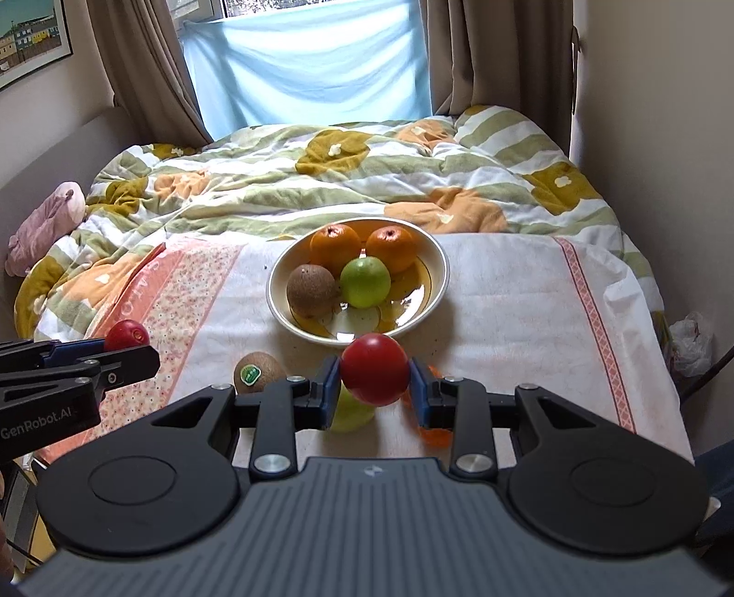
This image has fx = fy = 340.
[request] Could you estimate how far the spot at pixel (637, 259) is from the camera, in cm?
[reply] 55.1
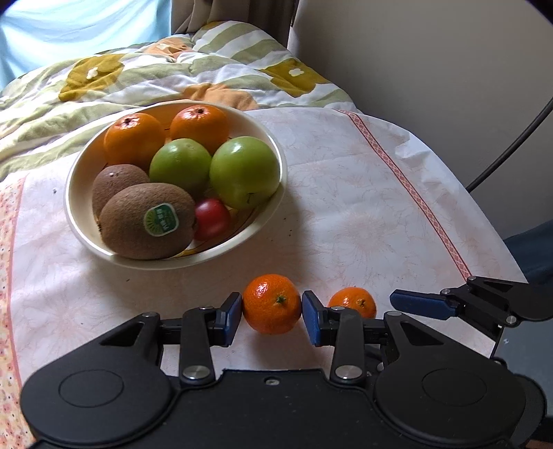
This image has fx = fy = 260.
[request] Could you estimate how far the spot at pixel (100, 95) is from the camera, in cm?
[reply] 54.1
